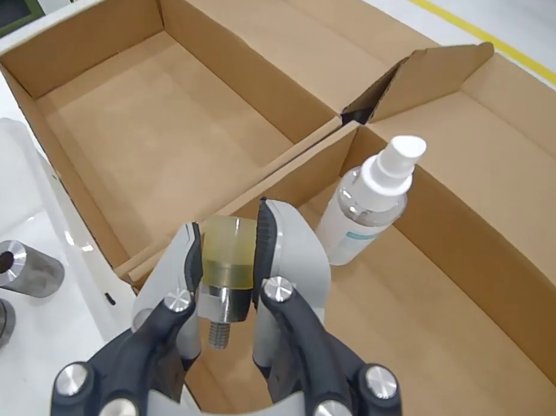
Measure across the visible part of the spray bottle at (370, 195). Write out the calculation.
Real size ≈ 4.0 cm
Endpoints: (347, 171), (394, 221)
Size in pixels = √((394 − 347)² + (221 − 171)²) = 69 px
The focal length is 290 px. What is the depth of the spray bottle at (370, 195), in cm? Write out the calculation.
Distance = focal length × real size ÷ size in pixels = 290 × 4.0 ÷ 69 = 16.8 cm
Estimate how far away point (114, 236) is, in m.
0.265
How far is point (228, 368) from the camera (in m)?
0.221
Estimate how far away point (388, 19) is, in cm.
38.0
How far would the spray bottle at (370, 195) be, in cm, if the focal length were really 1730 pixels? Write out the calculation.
Distance = focal length × real size ÷ size in pixels = 1730 × 4.0 ÷ 69 = 100.3 cm
